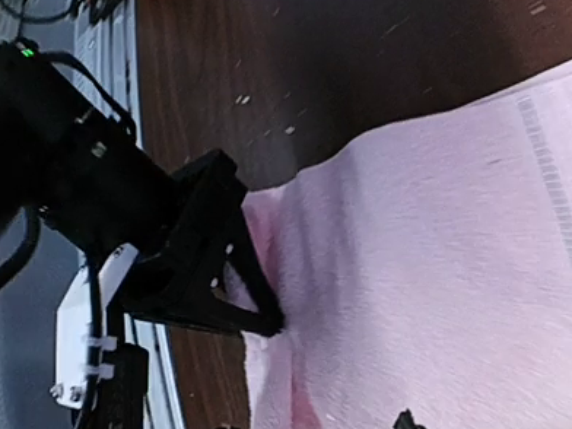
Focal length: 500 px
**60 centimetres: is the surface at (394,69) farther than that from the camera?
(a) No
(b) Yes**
a

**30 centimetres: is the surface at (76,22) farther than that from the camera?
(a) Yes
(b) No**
a

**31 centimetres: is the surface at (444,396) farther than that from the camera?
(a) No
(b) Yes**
a

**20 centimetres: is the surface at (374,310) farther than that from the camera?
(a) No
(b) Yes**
b

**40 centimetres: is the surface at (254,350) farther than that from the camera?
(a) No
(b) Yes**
a

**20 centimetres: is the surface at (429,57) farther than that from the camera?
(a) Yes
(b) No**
a

